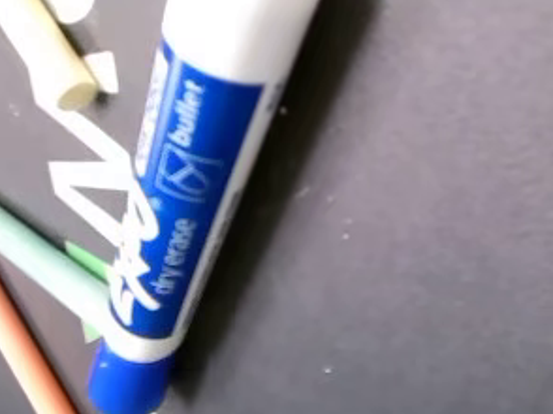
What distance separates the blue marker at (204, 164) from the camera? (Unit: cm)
From the lens, the blue marker at (204, 164) is about 9.4cm away.
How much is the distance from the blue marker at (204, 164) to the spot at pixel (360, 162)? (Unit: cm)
As the crow flies, the blue marker at (204, 164) to the spot at pixel (360, 162) is 2.2cm.
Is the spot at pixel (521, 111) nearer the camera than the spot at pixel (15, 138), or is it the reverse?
Looking at the spot at pixel (521, 111) and the spot at pixel (15, 138), the camera sits closer to the spot at pixel (521, 111).
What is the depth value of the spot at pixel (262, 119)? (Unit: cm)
The range from the camera to the spot at pixel (262, 119) is 9.1cm.
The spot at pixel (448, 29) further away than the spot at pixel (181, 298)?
no
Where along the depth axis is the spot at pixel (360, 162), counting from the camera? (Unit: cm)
The range from the camera to the spot at pixel (360, 162) is 9.2cm.
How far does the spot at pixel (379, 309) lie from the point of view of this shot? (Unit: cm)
The z-distance from the camera to the spot at pixel (379, 309) is 9.9cm.
